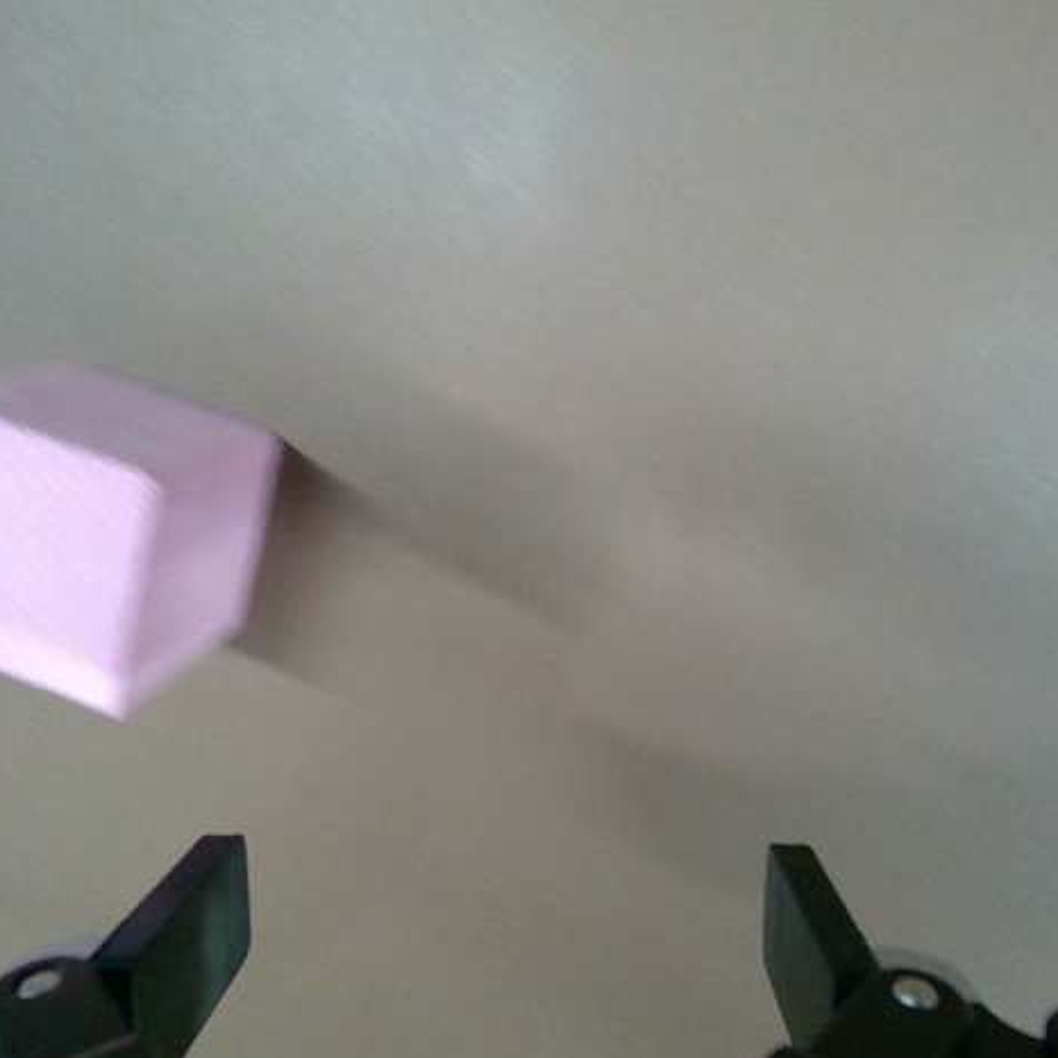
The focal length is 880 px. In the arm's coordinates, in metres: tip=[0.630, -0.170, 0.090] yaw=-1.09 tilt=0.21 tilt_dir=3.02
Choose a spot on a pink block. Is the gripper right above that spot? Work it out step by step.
Pink block: pixel (80, 511)
Going straight down, the gripper lands at: (566, 687)
Error right in the picture ~ -0.100 m
Error up in the picture ~ 0.063 m
Picture right, in the arm's axes = (cos(yaw), sin(yaw)) = (cos(-1.09), sin(-1.09)) = (0.462, -0.887)
Picture up, in the arm's axes = (-sin(yaw), cos(yaw)) = (0.887, 0.462)
Move = error right * picture right + error up * picture up = -0.100 * (0.462, -0.887) + 0.063 * (0.887, 0.462) = (0.010, 0.118) m
New position = tip + move = (0.630, -0.170) + (0.010, 0.118) = (0.640, -0.052) m
Distance to move = sqrt(0.010**2 + 0.118**2) = 0.118 m
Lined up (within 0.02 m)? 0.118 >= 0.02, so no
